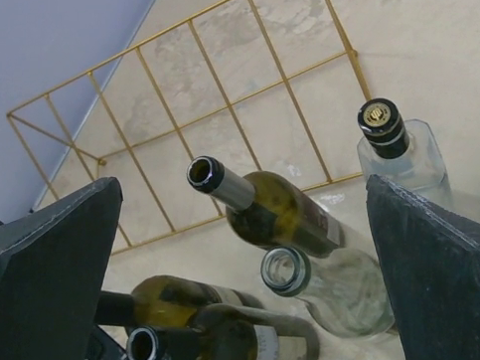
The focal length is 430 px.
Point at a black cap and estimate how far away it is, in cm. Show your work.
Position in the image: (378, 116)
Endpoints: (366, 138), (401, 119)
Apparent size = sqrt((401 - 366)^2 + (138 - 119)^2) = 40 px
True size: about 2.8 cm
Depth = focal length * true size / apparent size = 430 * 2.8 / 40 = 30.1 cm
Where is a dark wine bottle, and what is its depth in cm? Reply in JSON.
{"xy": [164, 300], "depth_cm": 40.7}
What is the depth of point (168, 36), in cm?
88.7
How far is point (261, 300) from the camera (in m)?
0.577
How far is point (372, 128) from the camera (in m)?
0.304
